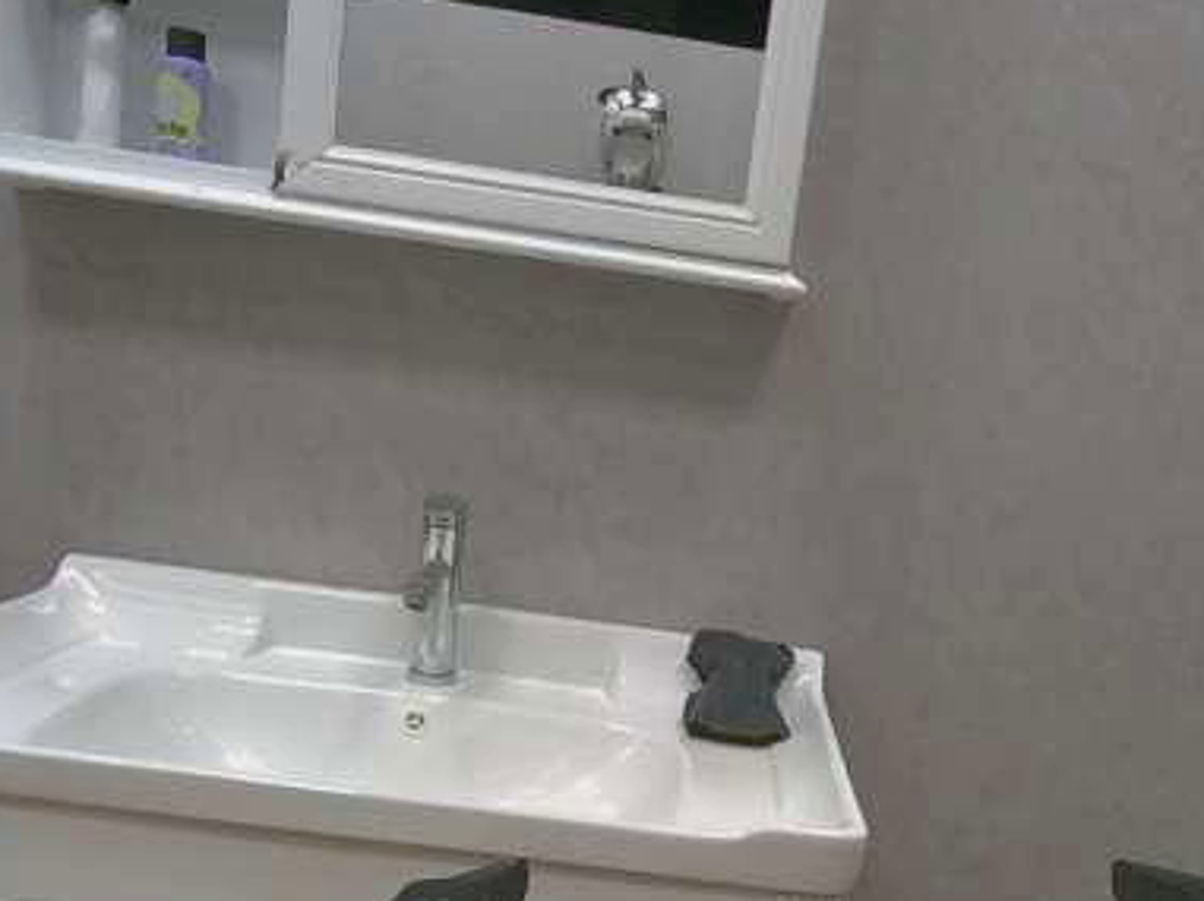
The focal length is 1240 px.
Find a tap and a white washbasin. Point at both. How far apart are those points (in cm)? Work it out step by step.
Tap: at (443, 529), depth ≈ 121.7 cm
White washbasin: at (150, 687), depth ≈ 114.9 cm
Gap in the image plane ≈ 30.0 cm
Depth gap = 121.7 − 114.9 = 6.8 cm
Straight-line distance = √(gap in the image plane² + depth gap²) = √(30.0² + 6.8²) = 30.8 cm
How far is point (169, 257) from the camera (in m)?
1.247
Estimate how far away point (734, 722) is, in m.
1.197
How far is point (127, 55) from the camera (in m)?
1.171
